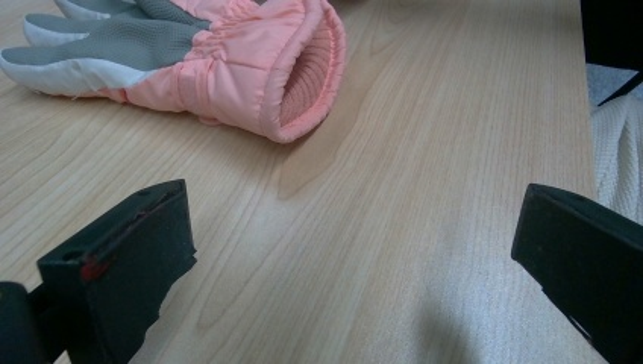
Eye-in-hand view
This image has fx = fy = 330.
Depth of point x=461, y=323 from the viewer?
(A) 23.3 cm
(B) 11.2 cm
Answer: (B) 11.2 cm
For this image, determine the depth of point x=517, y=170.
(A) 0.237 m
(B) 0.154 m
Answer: (B) 0.154 m
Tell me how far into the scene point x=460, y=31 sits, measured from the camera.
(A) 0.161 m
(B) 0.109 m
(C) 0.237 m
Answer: (C) 0.237 m
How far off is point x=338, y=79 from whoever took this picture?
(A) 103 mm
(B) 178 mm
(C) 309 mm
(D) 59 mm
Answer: (B) 178 mm
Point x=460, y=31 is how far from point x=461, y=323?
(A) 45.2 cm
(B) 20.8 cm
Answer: (B) 20.8 cm
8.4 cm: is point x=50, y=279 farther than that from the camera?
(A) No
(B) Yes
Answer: (A) No
